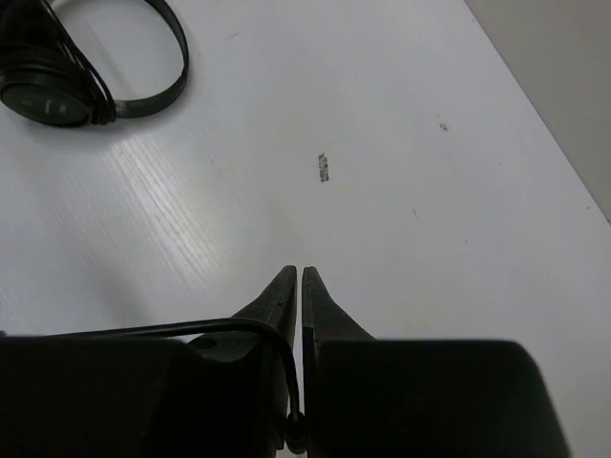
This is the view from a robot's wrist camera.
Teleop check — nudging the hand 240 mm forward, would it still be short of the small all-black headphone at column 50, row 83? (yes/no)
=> No.
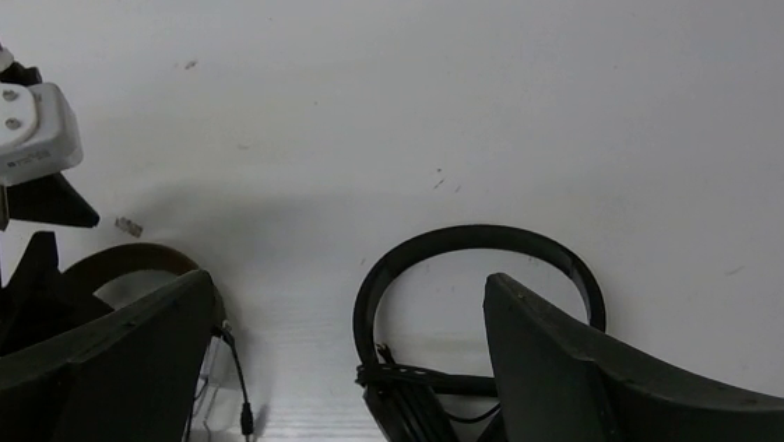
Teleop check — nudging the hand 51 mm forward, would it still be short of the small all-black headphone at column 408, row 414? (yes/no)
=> No.
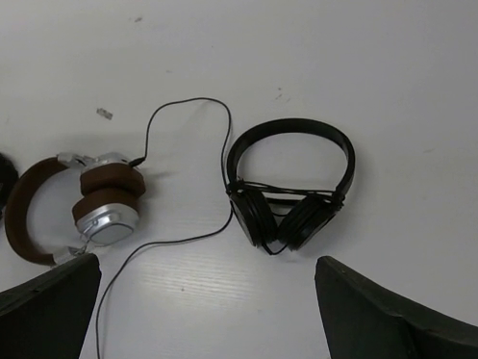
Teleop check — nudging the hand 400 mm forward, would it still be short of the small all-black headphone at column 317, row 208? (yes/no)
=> No.
